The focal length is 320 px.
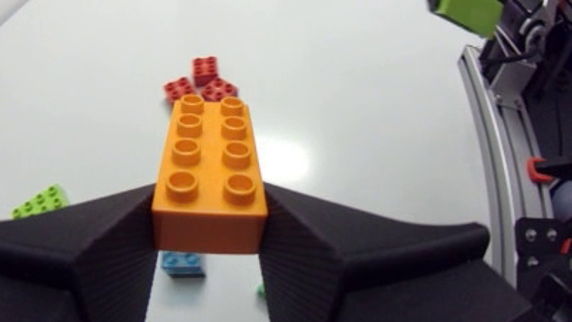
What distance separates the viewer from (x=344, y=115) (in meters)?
0.369

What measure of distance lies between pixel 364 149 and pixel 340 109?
2.30 inches

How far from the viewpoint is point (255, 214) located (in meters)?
0.084

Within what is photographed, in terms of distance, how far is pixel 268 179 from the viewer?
0.317 meters

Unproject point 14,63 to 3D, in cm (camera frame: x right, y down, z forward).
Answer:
(-44.0, -14.7, 37.1)

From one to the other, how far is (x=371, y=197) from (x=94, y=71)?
0.387m

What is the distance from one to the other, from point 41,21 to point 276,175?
1.738 feet

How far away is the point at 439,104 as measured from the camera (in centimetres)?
39.3

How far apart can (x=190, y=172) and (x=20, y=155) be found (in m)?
0.353

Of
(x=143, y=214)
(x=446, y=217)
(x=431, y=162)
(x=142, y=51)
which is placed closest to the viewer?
(x=143, y=214)

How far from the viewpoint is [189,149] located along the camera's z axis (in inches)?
3.81

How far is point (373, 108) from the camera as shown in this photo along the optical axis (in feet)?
1.242

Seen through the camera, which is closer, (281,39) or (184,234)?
(184,234)

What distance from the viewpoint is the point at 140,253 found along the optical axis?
73 millimetres

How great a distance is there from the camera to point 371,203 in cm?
31.2

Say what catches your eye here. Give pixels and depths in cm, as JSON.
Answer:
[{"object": "small translucent blue brick", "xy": [183, 264], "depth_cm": 22.5}, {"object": "long orange plastic brick", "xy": [210, 169], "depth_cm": 9.3}]

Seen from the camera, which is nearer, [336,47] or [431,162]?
[431,162]

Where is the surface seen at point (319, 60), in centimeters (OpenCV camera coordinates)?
(4.8, -13.1, 41.7)
